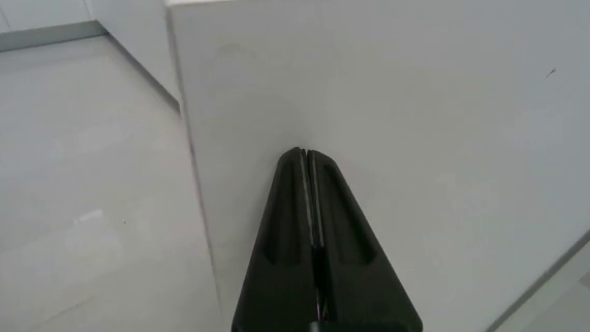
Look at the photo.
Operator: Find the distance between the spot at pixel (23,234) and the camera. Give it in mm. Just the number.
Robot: 873
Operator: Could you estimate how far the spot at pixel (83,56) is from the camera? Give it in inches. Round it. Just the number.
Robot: 65
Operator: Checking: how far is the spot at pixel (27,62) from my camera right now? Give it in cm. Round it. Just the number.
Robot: 155
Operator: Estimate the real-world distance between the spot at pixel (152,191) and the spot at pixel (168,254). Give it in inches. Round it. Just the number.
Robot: 10
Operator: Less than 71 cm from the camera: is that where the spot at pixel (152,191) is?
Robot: no
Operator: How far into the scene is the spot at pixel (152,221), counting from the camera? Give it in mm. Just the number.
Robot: 993
